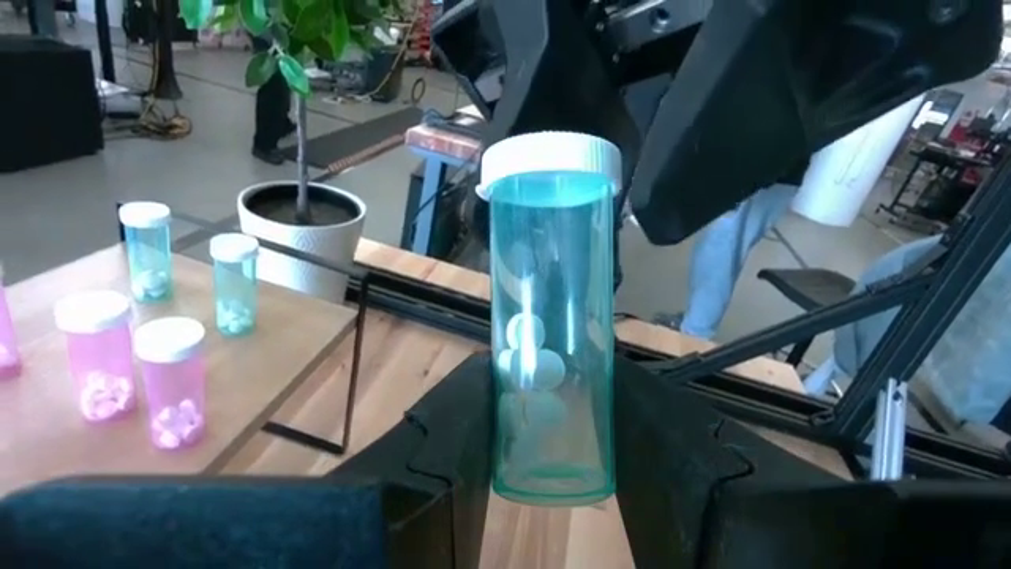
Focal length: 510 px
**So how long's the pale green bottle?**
roughly 6 cm

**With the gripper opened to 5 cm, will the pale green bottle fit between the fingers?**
yes

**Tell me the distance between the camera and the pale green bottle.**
roughly 9 cm

